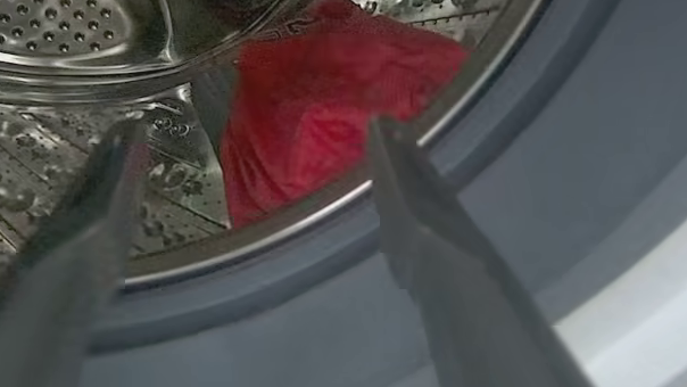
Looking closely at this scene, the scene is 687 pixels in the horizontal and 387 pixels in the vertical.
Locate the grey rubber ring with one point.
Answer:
(622, 48)

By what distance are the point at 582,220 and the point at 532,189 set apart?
22 mm

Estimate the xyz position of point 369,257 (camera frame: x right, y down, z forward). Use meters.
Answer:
(0.010, 0.027, 0.256)

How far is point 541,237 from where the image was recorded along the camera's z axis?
0.21 meters

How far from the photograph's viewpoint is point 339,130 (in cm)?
32.4

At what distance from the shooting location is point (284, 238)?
0.921 feet

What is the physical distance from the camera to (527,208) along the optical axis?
0.716ft

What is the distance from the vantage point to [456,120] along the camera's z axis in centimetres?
25.2

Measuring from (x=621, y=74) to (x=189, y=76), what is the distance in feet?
1.24

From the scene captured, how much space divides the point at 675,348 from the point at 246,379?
183 millimetres

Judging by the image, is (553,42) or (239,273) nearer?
(553,42)

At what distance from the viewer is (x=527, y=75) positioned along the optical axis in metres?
0.23

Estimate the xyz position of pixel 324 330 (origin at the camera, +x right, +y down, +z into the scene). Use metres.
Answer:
(-0.009, 0.055, 0.241)

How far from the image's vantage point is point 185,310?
25.5 centimetres

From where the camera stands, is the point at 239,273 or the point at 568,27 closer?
the point at 568,27

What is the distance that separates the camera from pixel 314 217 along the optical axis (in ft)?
0.93

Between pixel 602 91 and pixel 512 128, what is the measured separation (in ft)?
0.13
